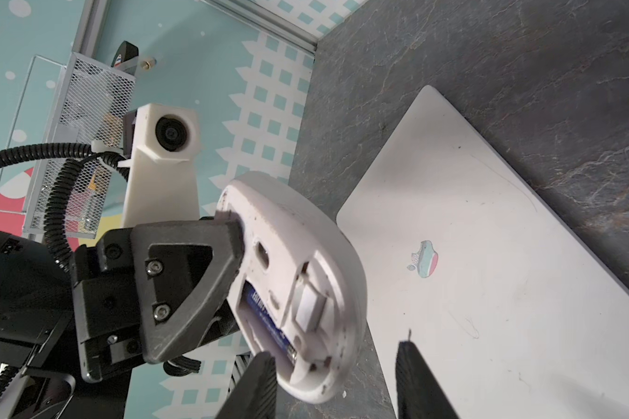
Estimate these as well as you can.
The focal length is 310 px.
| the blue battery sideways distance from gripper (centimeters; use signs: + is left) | 3.5 |
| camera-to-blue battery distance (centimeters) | 13.6 |
